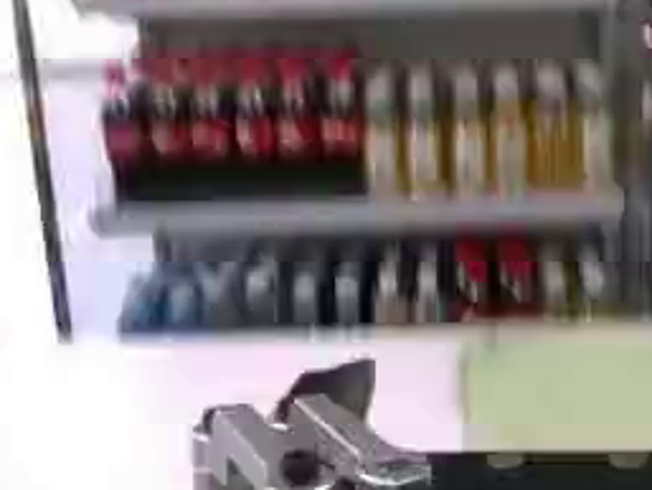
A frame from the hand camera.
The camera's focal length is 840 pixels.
How far is point (161,79) from me, looking through this camera? (Unit: m)
Answer: Around 1.45m
How far is point (239,77) from me, looking through this camera? (Unit: m)
Answer: Around 1.44m
How far is point (338,64) from me, looking through this camera? (Unit: m)
Answer: Around 1.43m
How far is point (584,222) from me, looking through this camera? (Unit: m)
Answer: Around 1.56m
